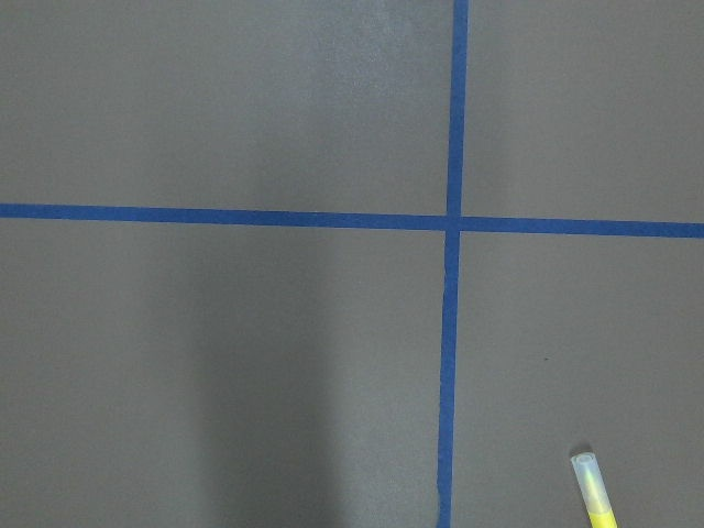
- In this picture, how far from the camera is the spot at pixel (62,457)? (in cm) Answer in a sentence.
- The camera sees the spot at pixel (62,457) at a depth of 35.4 centimeters.
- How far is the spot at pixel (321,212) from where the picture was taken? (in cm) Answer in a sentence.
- The camera sees the spot at pixel (321,212) at a depth of 35.0 centimeters.
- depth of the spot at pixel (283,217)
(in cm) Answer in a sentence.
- Seen from the camera, the spot at pixel (283,217) lies at a depth of 35.0 centimeters.
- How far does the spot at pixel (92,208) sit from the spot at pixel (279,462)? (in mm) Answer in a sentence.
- Going straight from the spot at pixel (279,462) to the spot at pixel (92,208) covers 219 millimeters.
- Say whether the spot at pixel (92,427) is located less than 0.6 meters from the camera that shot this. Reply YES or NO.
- YES
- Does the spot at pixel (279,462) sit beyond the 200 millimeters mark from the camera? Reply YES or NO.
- YES
